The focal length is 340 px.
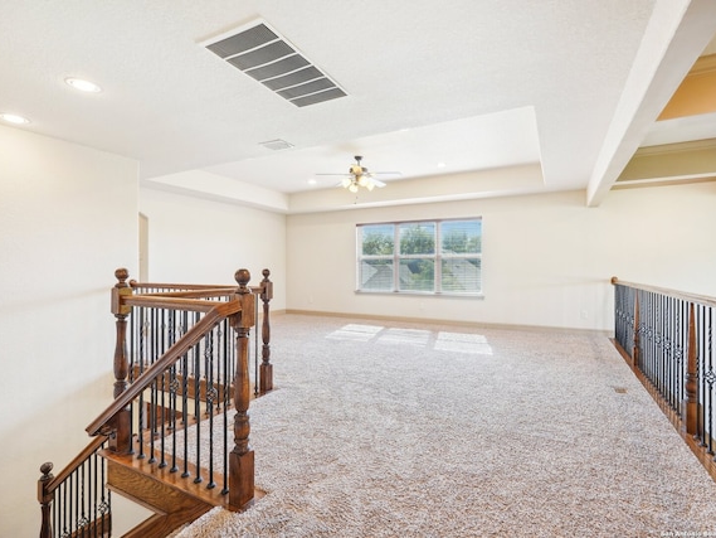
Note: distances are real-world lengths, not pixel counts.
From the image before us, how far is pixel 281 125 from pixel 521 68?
198cm

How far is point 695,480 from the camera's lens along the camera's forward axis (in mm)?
1778

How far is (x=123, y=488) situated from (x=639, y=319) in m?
5.01

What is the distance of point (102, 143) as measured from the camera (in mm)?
3513

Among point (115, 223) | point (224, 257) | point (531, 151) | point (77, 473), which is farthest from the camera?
point (224, 257)

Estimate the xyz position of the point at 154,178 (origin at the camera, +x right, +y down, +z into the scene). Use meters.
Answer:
(-2.87, -1.28, 4.91)

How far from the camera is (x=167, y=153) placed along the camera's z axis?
3.85 meters

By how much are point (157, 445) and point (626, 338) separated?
17.6ft

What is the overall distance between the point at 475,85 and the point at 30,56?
8.97 ft

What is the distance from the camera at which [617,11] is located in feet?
5.31

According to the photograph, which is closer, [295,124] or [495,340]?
[295,124]

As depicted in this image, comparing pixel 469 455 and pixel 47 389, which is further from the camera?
pixel 47 389

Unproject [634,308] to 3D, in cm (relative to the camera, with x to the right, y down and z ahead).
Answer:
(329, 46, 397)

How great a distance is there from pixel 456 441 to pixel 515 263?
4431 mm

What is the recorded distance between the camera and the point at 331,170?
568 centimetres

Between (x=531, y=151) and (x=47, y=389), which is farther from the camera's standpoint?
(x=531, y=151)

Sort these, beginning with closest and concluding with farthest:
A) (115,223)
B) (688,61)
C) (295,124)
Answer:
(688,61) < (295,124) < (115,223)

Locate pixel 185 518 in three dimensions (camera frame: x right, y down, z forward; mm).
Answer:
(-932, 1351, 1879)

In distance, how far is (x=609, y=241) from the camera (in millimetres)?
5284

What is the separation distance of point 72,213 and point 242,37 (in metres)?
2.84

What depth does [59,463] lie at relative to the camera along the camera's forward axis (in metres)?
3.35

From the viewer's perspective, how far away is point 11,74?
7.44 feet

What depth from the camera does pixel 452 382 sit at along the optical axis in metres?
3.41
